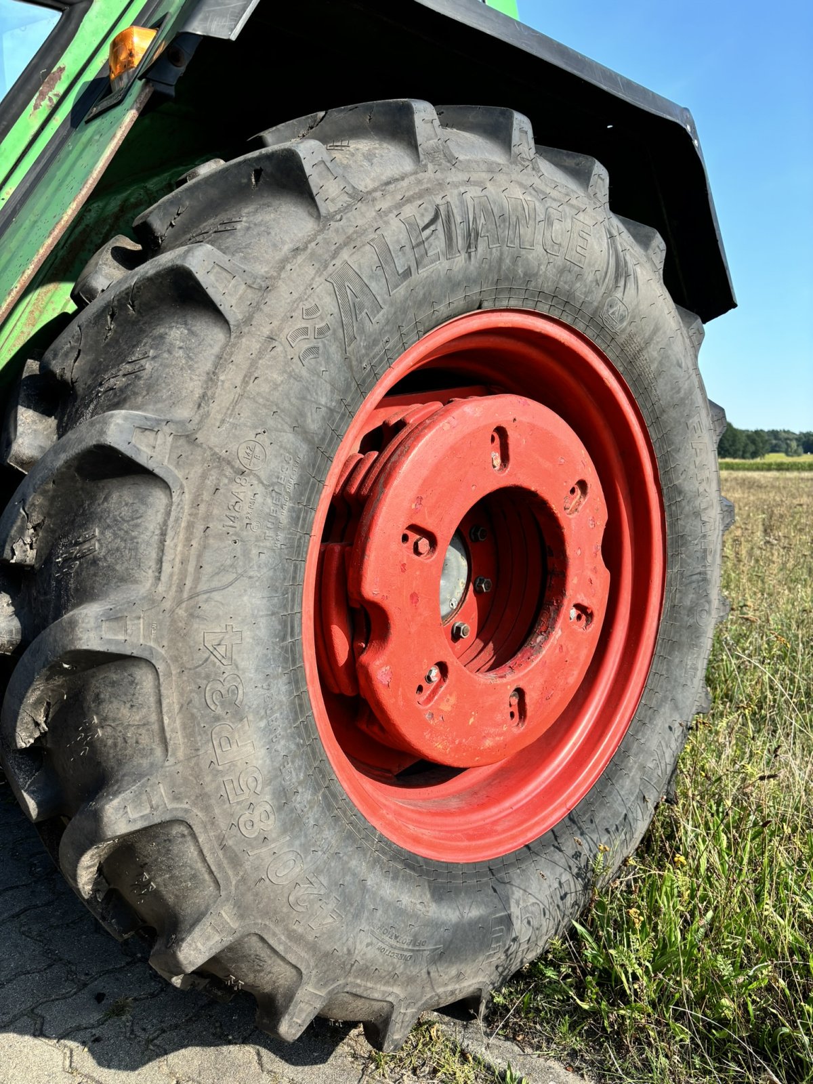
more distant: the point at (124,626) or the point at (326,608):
point at (326,608)
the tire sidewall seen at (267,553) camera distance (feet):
6
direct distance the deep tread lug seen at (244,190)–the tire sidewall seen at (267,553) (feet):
2
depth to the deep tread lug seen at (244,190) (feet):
7
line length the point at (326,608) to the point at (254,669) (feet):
1
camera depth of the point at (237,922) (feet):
6
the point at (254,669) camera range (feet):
6
